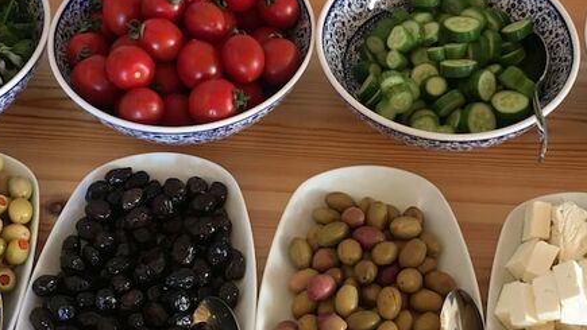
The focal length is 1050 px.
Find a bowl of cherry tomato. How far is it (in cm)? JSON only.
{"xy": [181, 42], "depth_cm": 94.2}
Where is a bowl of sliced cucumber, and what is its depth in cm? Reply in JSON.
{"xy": [445, 49], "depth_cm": 97.7}
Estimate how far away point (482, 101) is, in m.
0.95
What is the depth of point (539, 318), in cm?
82.4
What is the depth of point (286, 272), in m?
0.89
